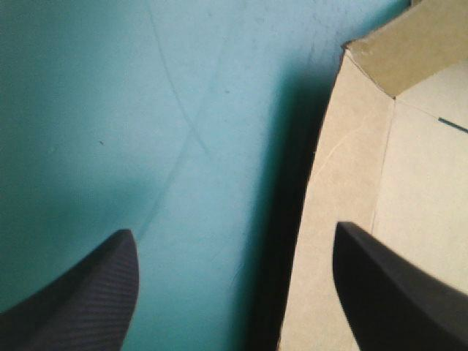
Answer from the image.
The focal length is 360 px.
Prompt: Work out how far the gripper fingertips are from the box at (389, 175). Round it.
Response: About 0.23 m

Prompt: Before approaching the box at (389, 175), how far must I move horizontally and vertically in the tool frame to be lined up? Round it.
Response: 0.13 m right and 0.05 m down

